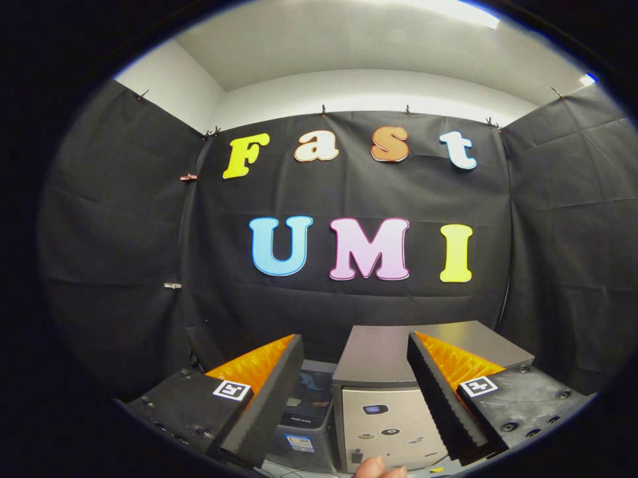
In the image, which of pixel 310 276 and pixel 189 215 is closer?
pixel 310 276

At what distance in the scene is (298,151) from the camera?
503mm

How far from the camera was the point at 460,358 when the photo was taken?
0.262 feet

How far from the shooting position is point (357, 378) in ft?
0.45

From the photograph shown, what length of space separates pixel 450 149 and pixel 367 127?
0.710 ft

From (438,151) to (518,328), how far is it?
50.9 centimetres

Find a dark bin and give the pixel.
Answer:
[307, 411]

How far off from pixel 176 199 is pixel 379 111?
2.020 feet

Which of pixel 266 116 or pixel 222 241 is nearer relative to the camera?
pixel 222 241

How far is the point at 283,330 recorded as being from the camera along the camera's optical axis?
436mm

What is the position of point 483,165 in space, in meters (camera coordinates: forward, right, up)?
(0.375, 0.372, 0.207)

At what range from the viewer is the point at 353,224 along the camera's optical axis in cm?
43.6

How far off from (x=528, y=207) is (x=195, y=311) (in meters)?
0.86

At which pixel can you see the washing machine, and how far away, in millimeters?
[389,398], 126 millimeters

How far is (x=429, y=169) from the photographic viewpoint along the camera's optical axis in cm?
41.5

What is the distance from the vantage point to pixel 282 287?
17.74 inches

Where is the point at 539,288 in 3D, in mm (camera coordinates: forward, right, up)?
(254, 436, -112)

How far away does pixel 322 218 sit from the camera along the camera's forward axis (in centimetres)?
45.5
